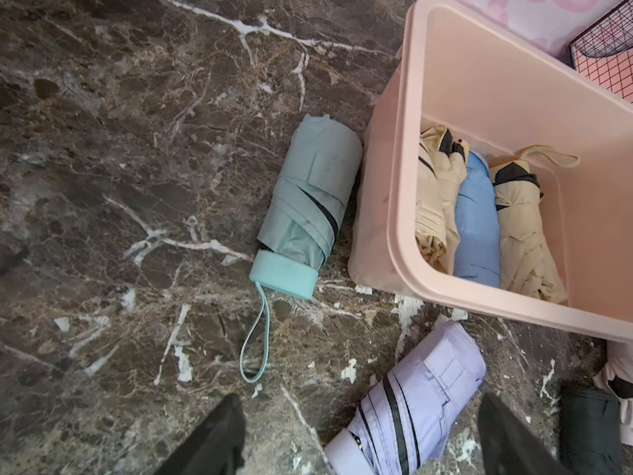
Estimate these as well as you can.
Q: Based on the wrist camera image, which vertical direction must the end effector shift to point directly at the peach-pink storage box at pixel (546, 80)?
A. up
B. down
A

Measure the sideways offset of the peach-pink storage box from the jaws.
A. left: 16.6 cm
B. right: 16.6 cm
B

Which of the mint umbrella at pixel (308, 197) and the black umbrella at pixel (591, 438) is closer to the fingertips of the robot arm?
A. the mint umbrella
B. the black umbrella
A

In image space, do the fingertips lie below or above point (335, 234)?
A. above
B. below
B

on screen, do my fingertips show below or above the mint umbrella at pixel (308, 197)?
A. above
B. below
B

